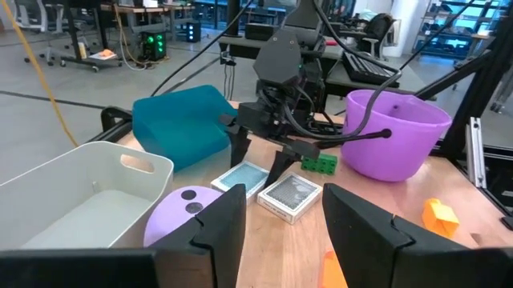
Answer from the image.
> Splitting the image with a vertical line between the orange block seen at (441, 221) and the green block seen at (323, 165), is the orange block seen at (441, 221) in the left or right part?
Right
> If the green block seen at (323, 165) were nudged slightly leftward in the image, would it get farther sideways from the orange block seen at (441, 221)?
Yes
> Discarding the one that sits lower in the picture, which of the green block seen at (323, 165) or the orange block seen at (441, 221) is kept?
The green block
